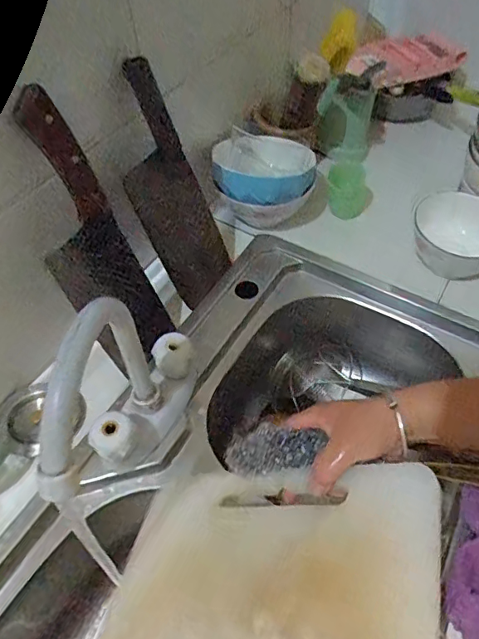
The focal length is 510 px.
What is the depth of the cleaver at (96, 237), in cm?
49.9
